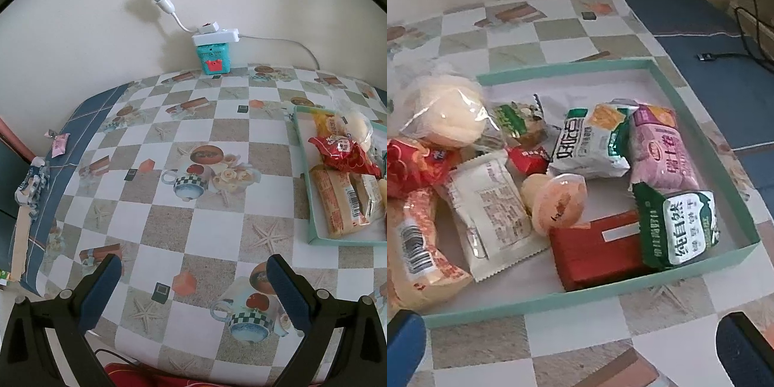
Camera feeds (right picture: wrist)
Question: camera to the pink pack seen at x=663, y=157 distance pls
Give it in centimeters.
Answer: Somewhere near 26 cm.

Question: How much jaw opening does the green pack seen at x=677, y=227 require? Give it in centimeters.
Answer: It measures about 4 cm.

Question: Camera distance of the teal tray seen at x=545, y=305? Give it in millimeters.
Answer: 216 mm or so.

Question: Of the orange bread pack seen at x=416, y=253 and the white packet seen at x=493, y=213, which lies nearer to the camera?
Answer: The orange bread pack is closest.

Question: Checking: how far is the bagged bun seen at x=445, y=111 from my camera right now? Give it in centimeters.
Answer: Roughly 23 cm from the viewpoint.

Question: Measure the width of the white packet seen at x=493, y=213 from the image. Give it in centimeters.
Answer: It's about 5 cm across.

